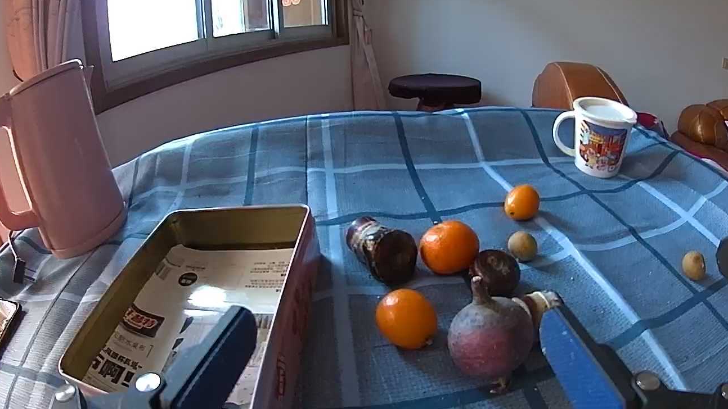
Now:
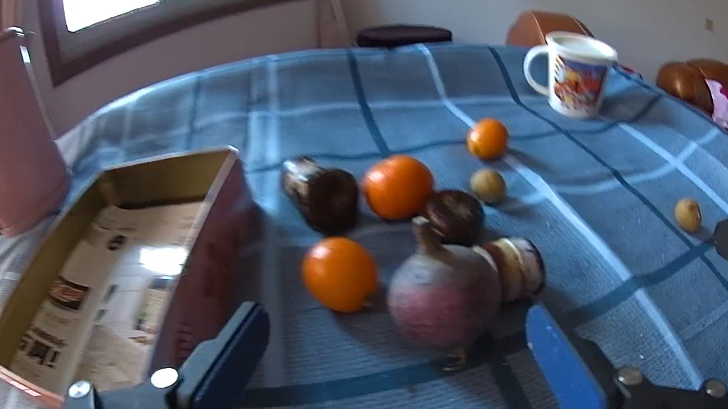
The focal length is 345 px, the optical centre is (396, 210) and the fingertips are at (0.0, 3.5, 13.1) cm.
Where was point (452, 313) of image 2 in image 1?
[499, 348]
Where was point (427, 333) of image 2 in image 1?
[479, 364]
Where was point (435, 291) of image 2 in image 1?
[486, 332]
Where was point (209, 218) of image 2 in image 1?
[293, 268]
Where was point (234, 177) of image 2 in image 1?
[308, 231]
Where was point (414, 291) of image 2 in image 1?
[470, 332]
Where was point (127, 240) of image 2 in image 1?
[198, 278]
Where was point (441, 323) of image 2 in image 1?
[491, 356]
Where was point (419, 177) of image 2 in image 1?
[467, 240]
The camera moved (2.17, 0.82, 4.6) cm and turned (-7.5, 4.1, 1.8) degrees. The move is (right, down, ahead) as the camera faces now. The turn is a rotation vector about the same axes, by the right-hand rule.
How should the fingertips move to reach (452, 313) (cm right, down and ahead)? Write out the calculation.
Same point in image 1: (499, 348)
Lens distortion: too large to triangulate
Depth by eye: about 13.6 cm
Right of the camera: about 2.3 cm
Down from the camera: about 4.2 cm
From the fingertips = (right, down, depth) - fingertips = (2.3, 4.2, 13.6) - (0.0, 3.5, 13.1) = (2.3, 0.7, 0.5) cm
If I closed now, would that point be between the fingertips? maybe
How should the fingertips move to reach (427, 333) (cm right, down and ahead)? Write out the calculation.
Same point in image 1: (479, 364)
Lens distortion: too large to triangulate
Depth by eye: about 13.9 cm
Right of the camera: about 1.3 cm
Down from the camera: about 5.3 cm
From the fingertips = (right, down, depth) - fingertips = (1.3, 5.3, 13.9) - (0.0, 3.5, 13.1) = (1.3, 1.8, 0.8) cm
If I closed now, would that point be between the fingertips? no
